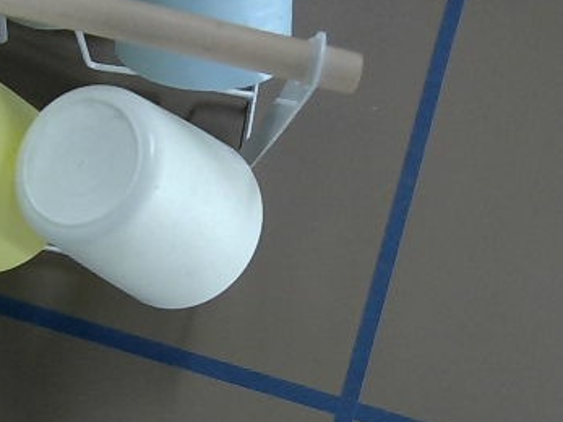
Question: Is the surface at (5, 327) in excess of 640mm from the lens? Reply YES or NO.
Answer: NO.

Question: Which is nearest the camera out of the surface at (461, 172) and the surface at (17, 129)?
Answer: surface at (17, 129)

Question: i need the depth for the surface at (223, 172)
(in millimetres) Digits only.
Answer: 275

Question: Quick one: depth of the surface at (200, 234), in millimetres? Digits only.
Answer: 262

Question: Depth of the surface at (534, 67) from the viewer, in millimetres? Digits only.
Answer: 459

Question: So how far away from us is the surface at (172, 202) in this picture, in millimetres? Digits only.
Answer: 243

Question: If you measured straight from the surface at (461, 172) to the surface at (223, 172) with a ruler, what would you get, in millimetres? Digits only.
Answer: 206

